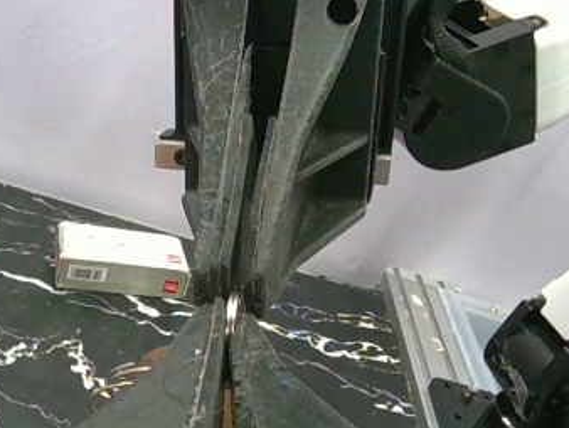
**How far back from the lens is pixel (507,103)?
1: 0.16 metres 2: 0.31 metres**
2

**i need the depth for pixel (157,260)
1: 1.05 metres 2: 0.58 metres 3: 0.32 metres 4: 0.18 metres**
2

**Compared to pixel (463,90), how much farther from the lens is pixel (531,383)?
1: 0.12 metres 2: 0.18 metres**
2

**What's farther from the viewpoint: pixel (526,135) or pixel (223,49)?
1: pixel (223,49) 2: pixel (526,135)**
2

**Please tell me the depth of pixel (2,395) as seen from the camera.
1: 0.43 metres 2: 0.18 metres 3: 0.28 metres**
1

